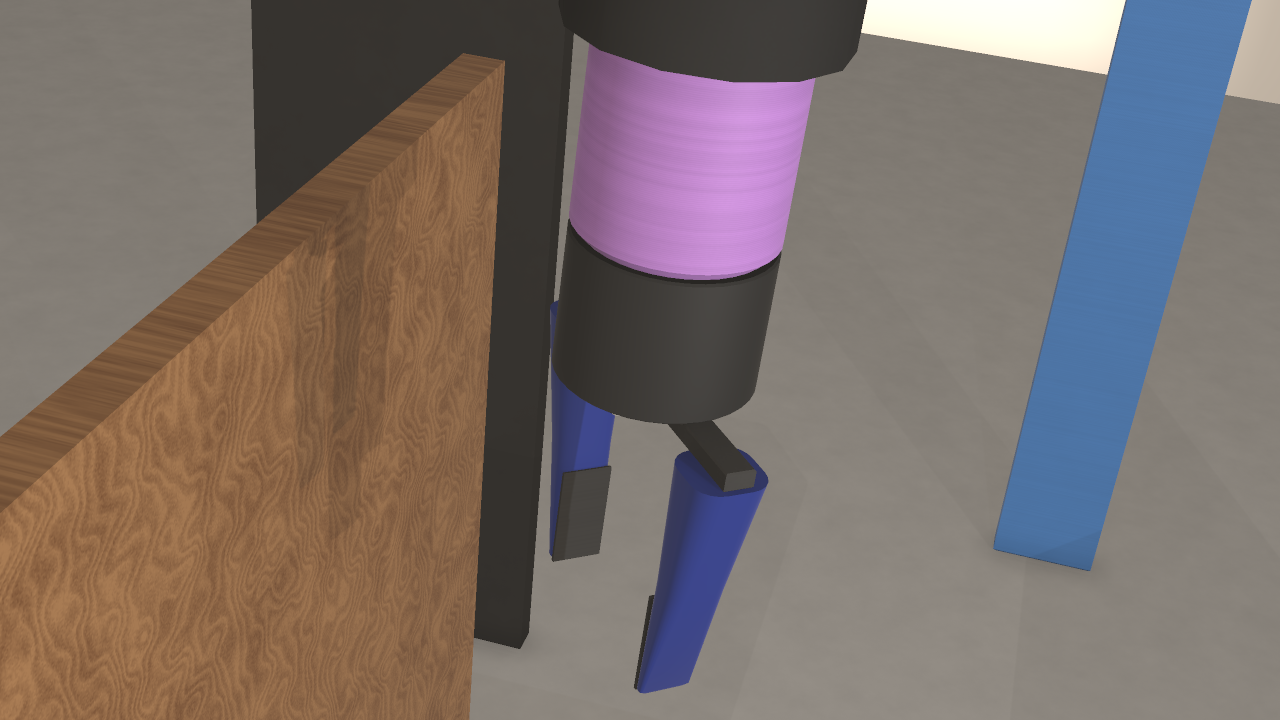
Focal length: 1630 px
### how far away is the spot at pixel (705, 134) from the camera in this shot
It's about 0.41 meters away.

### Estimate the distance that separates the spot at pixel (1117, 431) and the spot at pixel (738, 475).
I'd say 1.82 meters.

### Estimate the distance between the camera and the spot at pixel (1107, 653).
Roughly 2.10 meters.

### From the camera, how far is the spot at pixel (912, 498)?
2.38 meters or so.

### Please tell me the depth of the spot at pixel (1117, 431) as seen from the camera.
2.15 meters or so.

